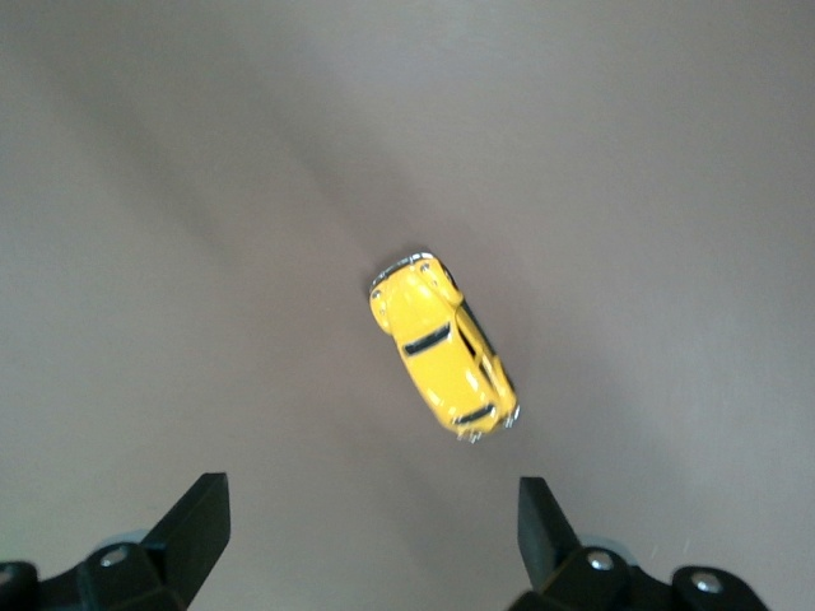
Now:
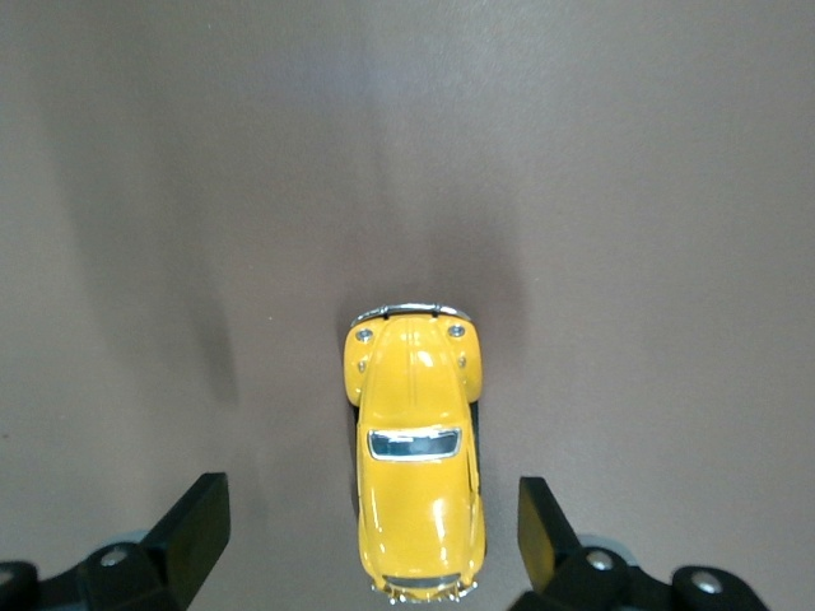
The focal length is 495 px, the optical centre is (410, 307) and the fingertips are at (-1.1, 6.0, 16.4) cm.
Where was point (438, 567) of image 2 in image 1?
[482, 403]
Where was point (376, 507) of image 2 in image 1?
[426, 383]
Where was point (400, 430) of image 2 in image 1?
[416, 337]
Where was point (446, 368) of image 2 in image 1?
[427, 291]
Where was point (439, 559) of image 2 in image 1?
[480, 400]
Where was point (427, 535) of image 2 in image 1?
[464, 387]
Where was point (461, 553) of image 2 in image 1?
[491, 392]
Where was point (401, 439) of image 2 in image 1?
[419, 341]
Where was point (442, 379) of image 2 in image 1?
[427, 298]
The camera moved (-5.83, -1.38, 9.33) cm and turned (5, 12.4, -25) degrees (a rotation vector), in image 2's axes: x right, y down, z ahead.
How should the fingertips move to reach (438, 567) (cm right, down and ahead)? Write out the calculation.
Same point in image 1: (482, 403)
Lens distortion: small
Corrected for the turn = (482, 403) rotated by (-5, -12.4, 25) degrees = (320, 446)
Shift in y = 446 - 567 = -121 px
Pixels from centre = 446 - 307 = 139 px
Depth = (focal length * move down - pixels from centre * move ahead) / shift = (495 * (-1.38) - 139 * 9.33) / (-121) = (-683.1 - 1296.87) / (-121) = -1979.97 / (-121) = 16.4 cm
Right of the camera = (x - centre x) * depth / focal length = (438 - 410) * 16.4 / 495 = 0.9 cm
Down from the camera = (y - centre y) * depth / focal length = (567 - 307) * 16.4 / 495 = 8.6 cm
Offset = (right, down, depth) - fingertips = (0.9, 8.6, 16.4) - (-1.1, 6.0, 16.4) = (2.0, 2.6, 0.0) cm
Between the fingers? no
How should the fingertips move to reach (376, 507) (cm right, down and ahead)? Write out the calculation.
Same point in image 1: (426, 383)
Lens distortion: small
Corrected for the turn = (426, 383) rotated by (-5, -12.4, 25) degrees = (276, 405)
Shift in y = 405 - 507 = -102 px
Pixels from centre = 405 - 307 = 98 px
Depth = (focal length * move down - pixels from centre * move ahead) / shift = (495 * (-1.38) - 98 * 9.33) / (-102) = (-683.1 - 914.34) / (-102) = -1597.44 / (-102) = 15.7 cm
Right of the camera = (x - centre x) * depth / focal length = (376 - 410) * 15.7 / 495 = -1.1 cm
Down from the camera = (y - centre y) * depth / focal length = (507 - 307) * 15.7 / 495 = 6.3 cm
Offset = (right, down, depth) - fingertips = (-1.1, 6.3, 15.7) - (-1.1, 6.0, 16.4) = (0.0, 0.3, -0.7) cm
Between the fingers? yes
